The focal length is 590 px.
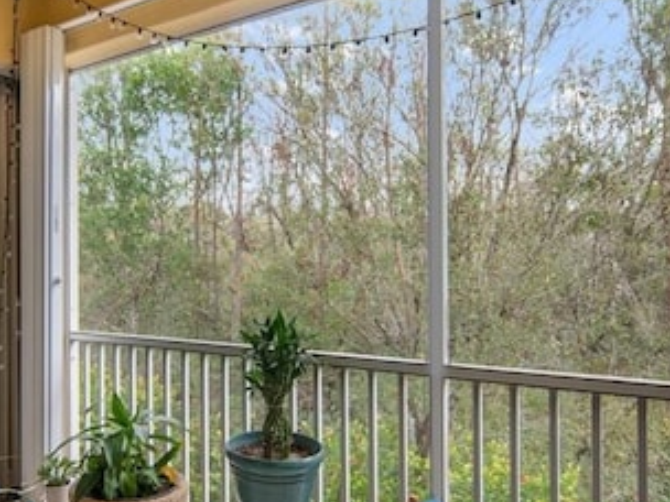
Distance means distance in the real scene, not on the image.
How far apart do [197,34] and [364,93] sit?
103cm

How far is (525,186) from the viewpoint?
9.62 ft

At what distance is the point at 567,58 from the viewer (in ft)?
9.44

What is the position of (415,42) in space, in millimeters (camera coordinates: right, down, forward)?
(362, -1032, 3175)

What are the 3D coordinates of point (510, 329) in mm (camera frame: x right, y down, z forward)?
(790, 383, 2954)

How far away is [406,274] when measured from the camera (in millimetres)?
3270

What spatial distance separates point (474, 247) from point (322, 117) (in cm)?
111

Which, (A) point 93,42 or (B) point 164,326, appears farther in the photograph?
(B) point 164,326

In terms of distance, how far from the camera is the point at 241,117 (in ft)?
11.3

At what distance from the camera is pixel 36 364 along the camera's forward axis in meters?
2.67

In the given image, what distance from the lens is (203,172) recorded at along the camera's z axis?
3.52m

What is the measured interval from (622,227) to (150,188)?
2.50m

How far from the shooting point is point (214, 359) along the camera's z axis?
2910mm

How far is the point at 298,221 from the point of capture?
3407 millimetres

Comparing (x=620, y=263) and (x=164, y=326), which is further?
(x=164, y=326)

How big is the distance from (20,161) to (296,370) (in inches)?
74.7

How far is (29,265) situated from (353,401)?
191cm

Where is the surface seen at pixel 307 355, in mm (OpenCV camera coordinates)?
(-115, 386, 2134)

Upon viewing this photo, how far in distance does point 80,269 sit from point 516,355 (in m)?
2.27

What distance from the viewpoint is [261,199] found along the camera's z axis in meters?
3.46
